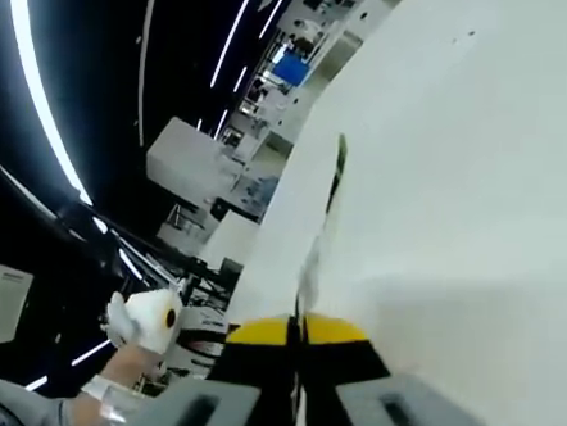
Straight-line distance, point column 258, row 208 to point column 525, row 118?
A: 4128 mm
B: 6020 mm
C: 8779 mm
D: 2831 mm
A
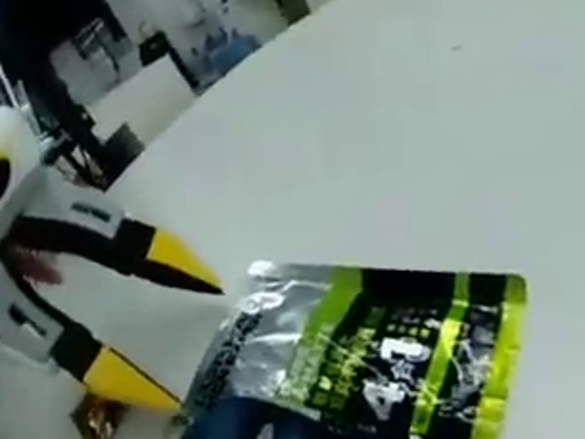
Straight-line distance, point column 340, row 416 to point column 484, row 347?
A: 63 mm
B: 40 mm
A
